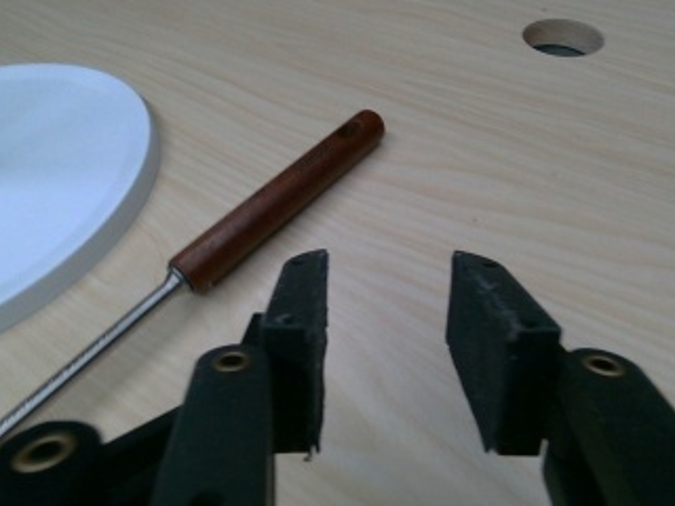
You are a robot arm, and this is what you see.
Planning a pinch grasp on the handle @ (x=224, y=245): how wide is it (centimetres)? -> 1.6 centimetres
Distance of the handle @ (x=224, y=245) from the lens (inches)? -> 7.3 inches
